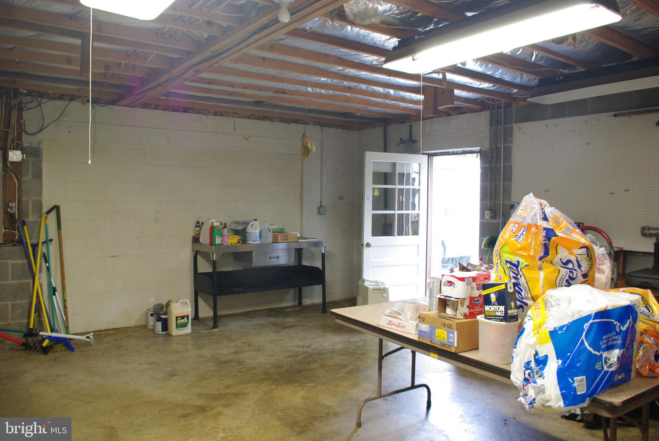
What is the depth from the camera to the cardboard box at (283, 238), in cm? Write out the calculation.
Edges: (272, 238), (298, 237)
Real size across the line of sight: about 32.0 cm
Apparent size = sqrt((298 - 272)^2 + (238 - 237)^2) = 26 px
Focal length: about 490 px
Depth = focal length * real size / apparent size = 490 * 32.0 / 26 = 603.1 cm
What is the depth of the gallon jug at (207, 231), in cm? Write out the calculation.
Edges: (212, 218), (202, 243)
Real size across the line of sight: about 31.0 cm
Apparent size = sqrt((212 - 202)^2 + (243 - 218)^2) = 27 px
Depth = focal length * real size / apparent size = 490 * 31.0 / 27 = 562.6 cm
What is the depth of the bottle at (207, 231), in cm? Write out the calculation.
Edges: (212, 218), (202, 243)
Real size across the line of sight: about 31.0 cm
Apparent size = sqrt((212 - 202)^2 + (243 - 218)^2) = 27 px
Depth = focal length * real size / apparent size = 490 * 31.0 / 27 = 562.6 cm
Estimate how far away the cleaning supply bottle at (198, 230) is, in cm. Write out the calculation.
Edges: (199, 220), (196, 243)
Real size across the line of sight: about 25.9 cm
Apparent size = sqrt((199 - 196)^2 + (243 - 220)^2) = 23 px
Depth = focal length * real size / apparent size = 490 * 25.9 / 23 = 551.8 cm
